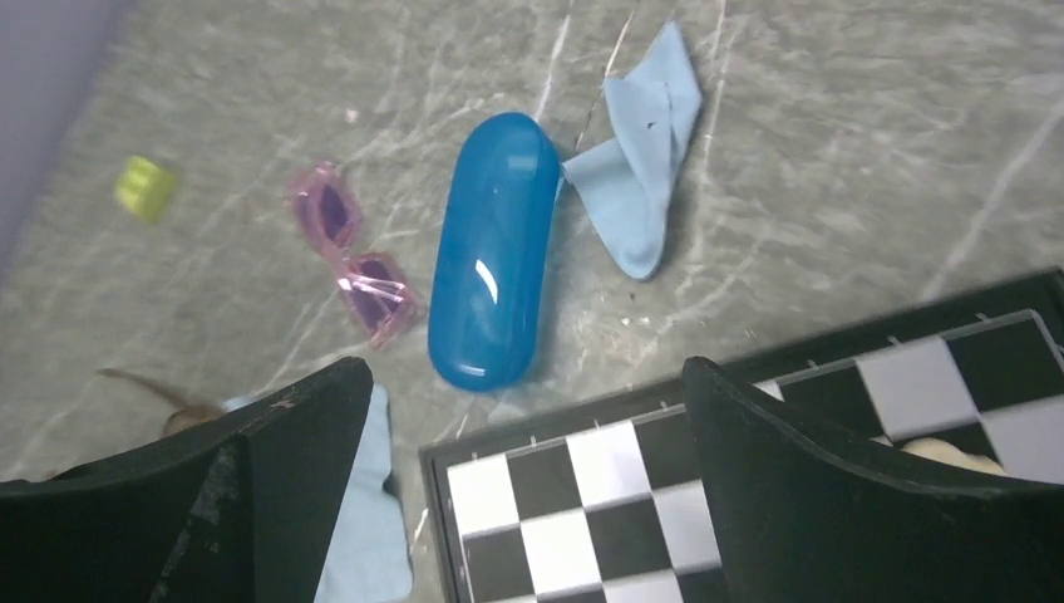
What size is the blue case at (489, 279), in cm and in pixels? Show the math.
Real size: about 15.7 cm
Edges: (473, 389), (514, 114)
Apparent size = sqrt((514 - 473)^2 + (389 - 114)^2) = 278 px
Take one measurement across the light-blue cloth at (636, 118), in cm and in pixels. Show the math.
Real size: about 13.0 cm
Edges: (604, 243), (659, 34)
Apparent size = sqrt((659 - 604)^2 + (243 - 34)^2) = 216 px
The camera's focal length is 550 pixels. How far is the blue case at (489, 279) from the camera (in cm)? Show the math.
Distance = focal length * real size / apparent size = 550 * 15.7 / 278 = 31.1 cm
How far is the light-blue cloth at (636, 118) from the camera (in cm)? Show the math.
Distance = focal length * real size / apparent size = 550 * 13.0 / 216 = 33.1 cm
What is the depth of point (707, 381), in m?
0.13
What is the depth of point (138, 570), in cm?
6.6
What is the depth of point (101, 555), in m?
0.06
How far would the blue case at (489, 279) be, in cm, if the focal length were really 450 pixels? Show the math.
Distance = focal length * real size / apparent size = 450 * 15.7 / 278 = 25.4 cm
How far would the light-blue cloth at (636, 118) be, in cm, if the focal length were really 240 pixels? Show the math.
Distance = focal length * real size / apparent size = 240 * 13.0 / 216 = 14.4 cm
